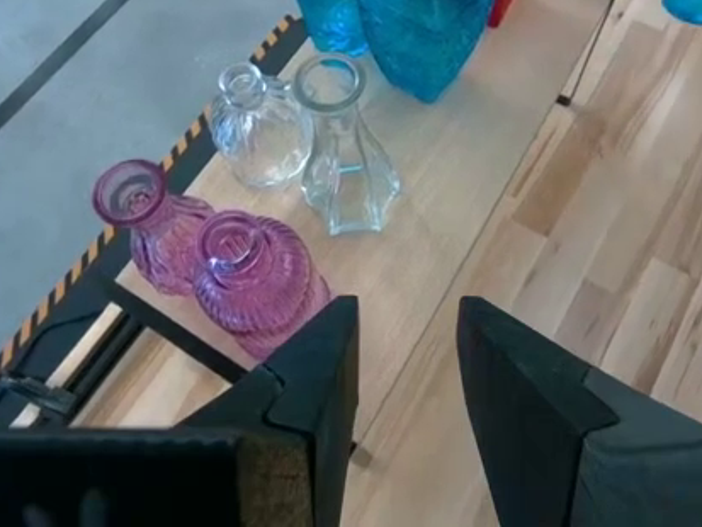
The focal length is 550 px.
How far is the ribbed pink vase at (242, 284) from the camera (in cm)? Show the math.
True span ≈ 5.7 cm
Opposite edges: (210, 317), (294, 233)
Span in the image = √((294 − 210)² + (317 − 233)²) = 119 px
Depth = focal length × true span ÷ span in the image = 550 × 5.7 ÷ 119 = 26.3 cm
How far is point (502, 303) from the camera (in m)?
0.494
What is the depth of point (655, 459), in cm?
4.8
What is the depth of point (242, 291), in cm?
25.3
